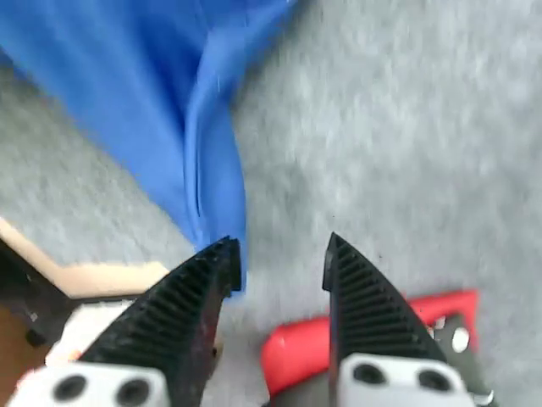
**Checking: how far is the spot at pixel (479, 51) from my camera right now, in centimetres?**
19 centimetres

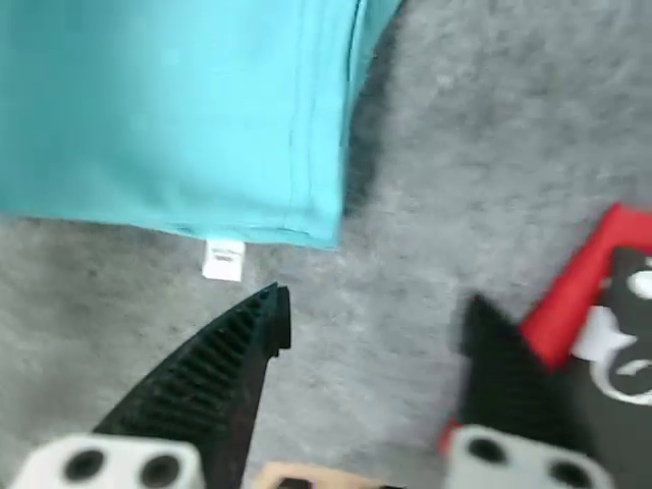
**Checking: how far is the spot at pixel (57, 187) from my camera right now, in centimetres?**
19 centimetres

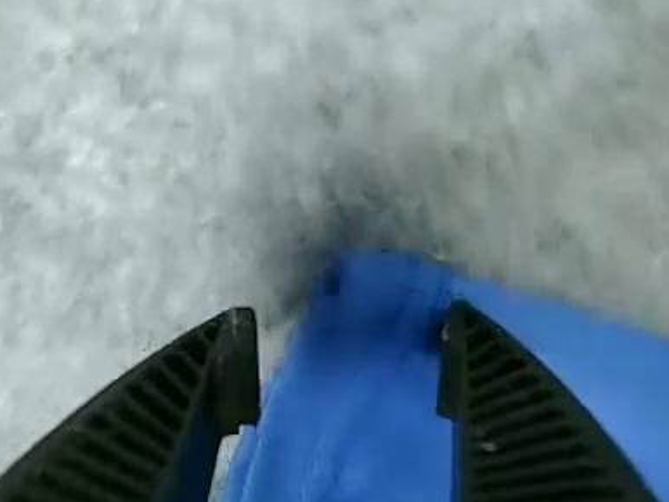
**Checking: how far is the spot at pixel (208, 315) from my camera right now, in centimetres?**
13 centimetres

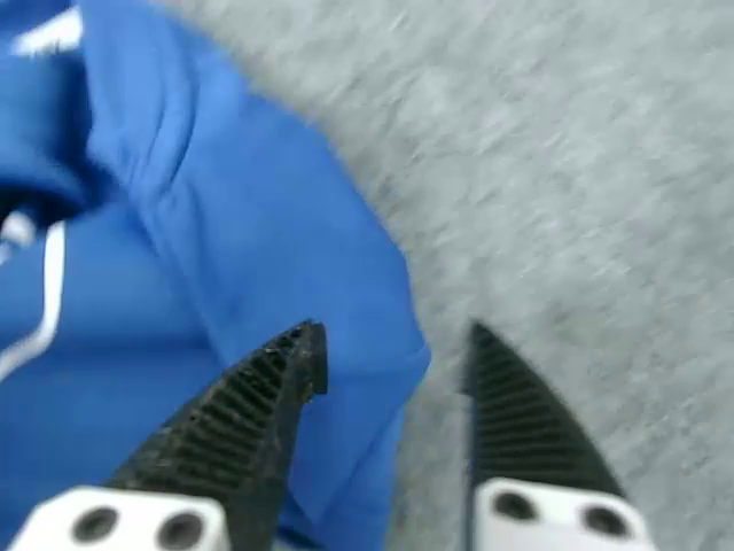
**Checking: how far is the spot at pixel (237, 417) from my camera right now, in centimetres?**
10 centimetres

